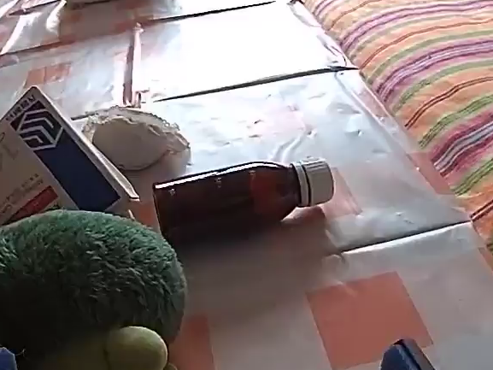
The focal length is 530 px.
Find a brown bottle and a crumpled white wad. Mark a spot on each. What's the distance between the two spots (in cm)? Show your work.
Brown bottle: at (237, 196), depth ≈ 32.1 cm
Crumpled white wad: at (139, 140), depth ≈ 38.9 cm
Offset across the image ≈ 8.1 cm
Depth offset = 38.9 - 32.1 = 6.8 cm
Total distance = sqrt(offset across the image^2 + depth offset^2) = sqrt(8.1^2 + 6.8^2) = 10.6 cm
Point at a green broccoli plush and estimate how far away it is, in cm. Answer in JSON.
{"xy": [75, 302], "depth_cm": 19.9}
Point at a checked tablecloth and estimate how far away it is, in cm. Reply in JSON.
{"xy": [280, 337], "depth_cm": 27.1}
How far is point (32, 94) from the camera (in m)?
0.260
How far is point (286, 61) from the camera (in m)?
0.536
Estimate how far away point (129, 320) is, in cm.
21.2
